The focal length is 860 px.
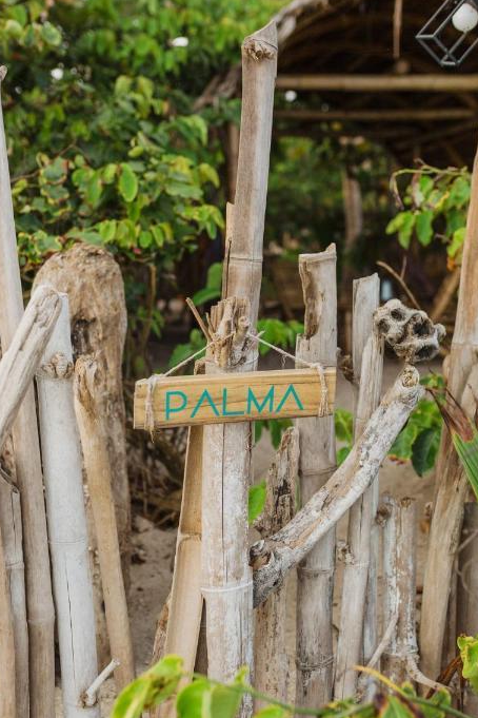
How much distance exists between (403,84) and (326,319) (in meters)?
4.29

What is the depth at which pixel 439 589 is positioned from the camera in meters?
1.85

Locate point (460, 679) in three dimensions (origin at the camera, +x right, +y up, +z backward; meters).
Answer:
(0.49, -0.70, -1.87)

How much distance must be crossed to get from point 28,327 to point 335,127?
636 centimetres

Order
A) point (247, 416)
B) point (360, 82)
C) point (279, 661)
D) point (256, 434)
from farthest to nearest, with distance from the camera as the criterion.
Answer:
1. point (360, 82)
2. point (256, 434)
3. point (279, 661)
4. point (247, 416)

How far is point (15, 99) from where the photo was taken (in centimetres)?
383

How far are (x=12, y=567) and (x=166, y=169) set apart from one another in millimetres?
1689

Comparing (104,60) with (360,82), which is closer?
(104,60)

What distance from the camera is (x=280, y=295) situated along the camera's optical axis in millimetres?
6678

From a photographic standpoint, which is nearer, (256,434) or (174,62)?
(256,434)

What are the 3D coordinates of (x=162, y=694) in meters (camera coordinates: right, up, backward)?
(-0.08, -0.37, -0.94)

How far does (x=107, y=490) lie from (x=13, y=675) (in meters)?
0.36

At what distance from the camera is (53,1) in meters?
4.03

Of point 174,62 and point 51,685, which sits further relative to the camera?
point 174,62

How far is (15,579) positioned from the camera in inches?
60.2

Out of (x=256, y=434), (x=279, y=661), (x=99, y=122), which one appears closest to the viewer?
(x=279, y=661)

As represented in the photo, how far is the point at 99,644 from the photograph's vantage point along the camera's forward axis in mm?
2126

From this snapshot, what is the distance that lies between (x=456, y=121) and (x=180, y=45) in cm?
326

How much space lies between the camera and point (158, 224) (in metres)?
2.89

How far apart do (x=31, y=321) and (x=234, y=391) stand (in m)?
0.33

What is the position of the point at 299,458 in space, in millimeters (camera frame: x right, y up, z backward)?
(119, -195, -1697)

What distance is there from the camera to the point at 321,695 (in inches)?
66.9

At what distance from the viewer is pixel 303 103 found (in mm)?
6669
